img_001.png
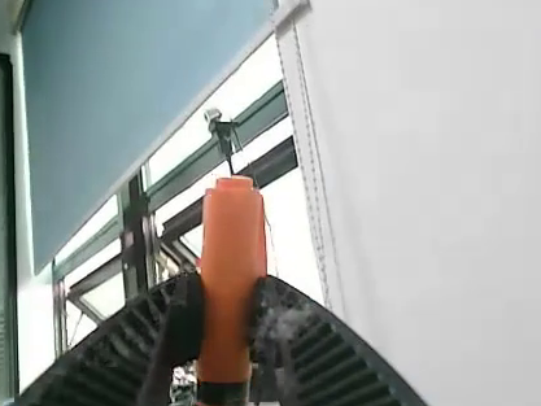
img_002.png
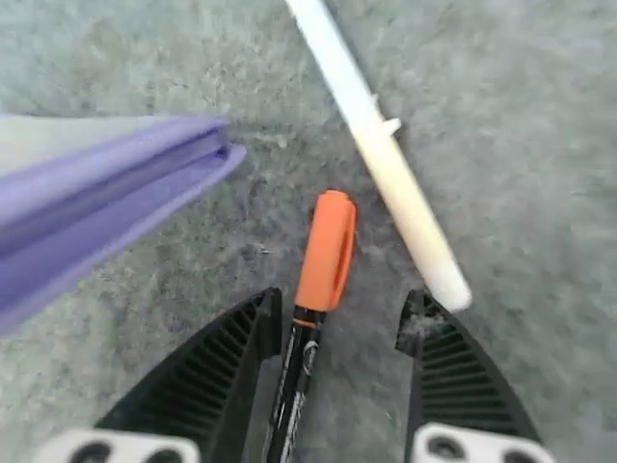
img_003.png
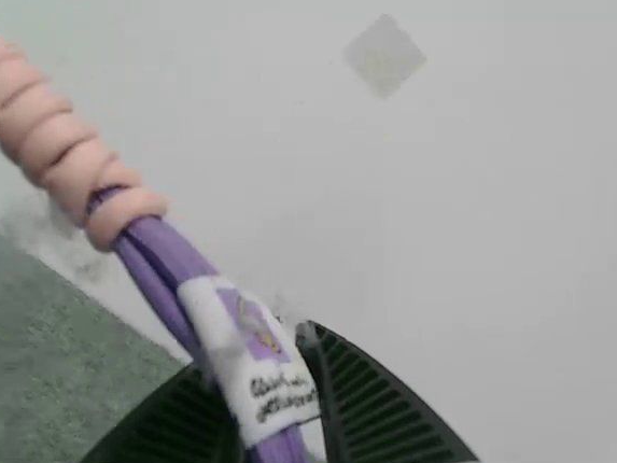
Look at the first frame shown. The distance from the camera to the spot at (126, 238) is 1.72 meters.
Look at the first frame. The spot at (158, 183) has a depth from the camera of 1.54 meters.
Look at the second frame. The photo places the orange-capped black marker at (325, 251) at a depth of 0.15 meters.
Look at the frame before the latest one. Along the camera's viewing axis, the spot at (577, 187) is 0.15 meters out.
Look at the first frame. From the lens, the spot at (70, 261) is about 2.27 meters away.
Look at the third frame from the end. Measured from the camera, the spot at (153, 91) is 1.26 meters away.
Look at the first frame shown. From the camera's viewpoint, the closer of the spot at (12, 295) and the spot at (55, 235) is the spot at (55, 235).
